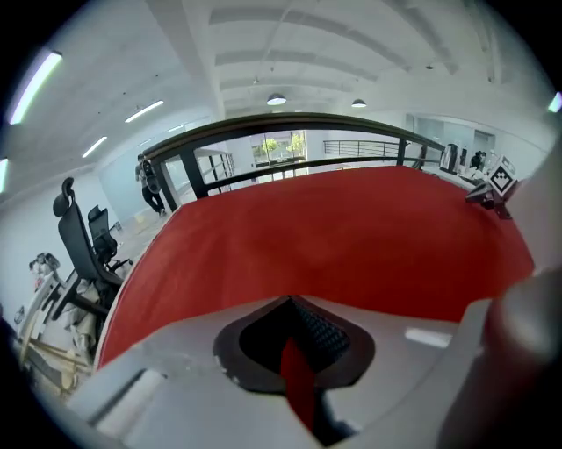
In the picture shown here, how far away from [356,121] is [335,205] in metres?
0.648

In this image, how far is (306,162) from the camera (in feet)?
2.019

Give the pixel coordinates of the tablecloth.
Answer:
(334, 238)

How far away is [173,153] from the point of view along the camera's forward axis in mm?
387

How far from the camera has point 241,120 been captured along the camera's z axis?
410 millimetres

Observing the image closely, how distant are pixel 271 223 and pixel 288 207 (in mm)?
66

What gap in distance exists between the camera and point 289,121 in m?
0.463

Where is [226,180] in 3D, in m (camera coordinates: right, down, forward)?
(-0.256, -0.217, 0.535)

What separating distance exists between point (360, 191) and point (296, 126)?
41.0 centimetres

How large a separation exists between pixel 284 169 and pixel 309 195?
0.337 meters

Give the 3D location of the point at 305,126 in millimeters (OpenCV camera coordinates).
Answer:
(87, -456, 497)

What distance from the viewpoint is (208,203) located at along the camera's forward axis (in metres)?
0.376

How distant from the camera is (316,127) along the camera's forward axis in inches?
20.21

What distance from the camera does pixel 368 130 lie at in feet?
1.915

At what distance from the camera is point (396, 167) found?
2.062 ft

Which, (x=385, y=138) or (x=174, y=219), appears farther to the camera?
(x=385, y=138)

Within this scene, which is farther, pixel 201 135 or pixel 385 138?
pixel 385 138

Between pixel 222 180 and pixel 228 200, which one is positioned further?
pixel 222 180
